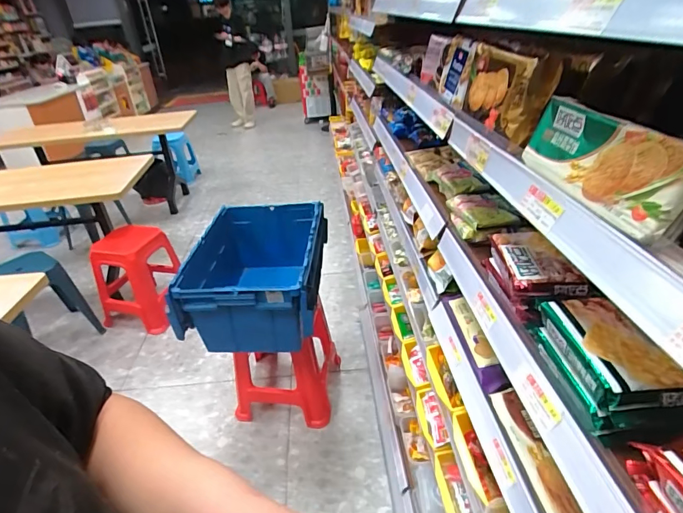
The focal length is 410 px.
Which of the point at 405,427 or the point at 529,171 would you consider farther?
the point at 405,427

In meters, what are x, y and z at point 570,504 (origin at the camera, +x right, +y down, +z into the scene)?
(0.263, 0.286, 0.484)

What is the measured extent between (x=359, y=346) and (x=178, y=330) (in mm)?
1003

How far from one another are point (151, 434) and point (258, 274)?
156.1cm

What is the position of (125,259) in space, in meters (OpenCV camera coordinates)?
(-1.165, 0.015, 2.146)

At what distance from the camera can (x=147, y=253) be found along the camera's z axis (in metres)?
2.249

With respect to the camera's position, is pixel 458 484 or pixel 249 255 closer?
pixel 458 484

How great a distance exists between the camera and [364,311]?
2158 mm

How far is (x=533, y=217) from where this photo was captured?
0.448 metres

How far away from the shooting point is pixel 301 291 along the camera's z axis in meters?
1.189

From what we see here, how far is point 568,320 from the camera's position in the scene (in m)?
0.433

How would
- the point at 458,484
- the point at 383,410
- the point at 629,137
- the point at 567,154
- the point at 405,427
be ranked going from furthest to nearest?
the point at 383,410, the point at 405,427, the point at 458,484, the point at 567,154, the point at 629,137

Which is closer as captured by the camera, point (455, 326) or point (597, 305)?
point (597, 305)

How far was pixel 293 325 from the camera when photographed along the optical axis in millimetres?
1288

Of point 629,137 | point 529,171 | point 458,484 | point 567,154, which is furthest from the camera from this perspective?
point 458,484

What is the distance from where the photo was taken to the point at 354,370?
1911 mm

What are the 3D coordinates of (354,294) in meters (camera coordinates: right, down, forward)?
(0.073, 0.223, 2.414)

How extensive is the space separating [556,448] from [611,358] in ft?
0.387

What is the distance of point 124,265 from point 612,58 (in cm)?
219.0

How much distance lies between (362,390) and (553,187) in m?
1.559

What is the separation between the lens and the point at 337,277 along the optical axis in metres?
2.649

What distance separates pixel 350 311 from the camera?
2314 millimetres

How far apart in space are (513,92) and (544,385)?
13.80 inches
